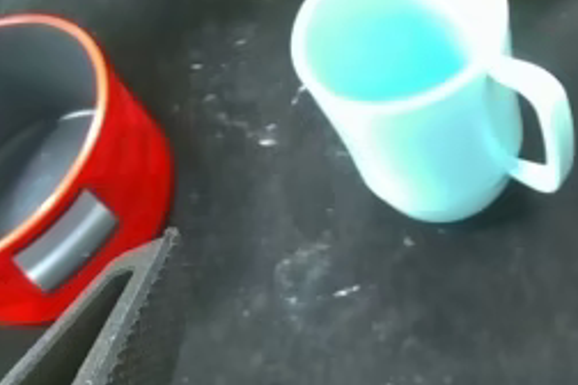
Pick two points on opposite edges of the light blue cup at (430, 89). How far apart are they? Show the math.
True size ≈ 6.9 cm
Edges: (344, 140), (508, 44)
Apparent size = √((508 − 344)² + (140 − 44)²) = 190 px
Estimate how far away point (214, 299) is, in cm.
35.8
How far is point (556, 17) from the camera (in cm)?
37.2
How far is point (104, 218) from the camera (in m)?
0.320
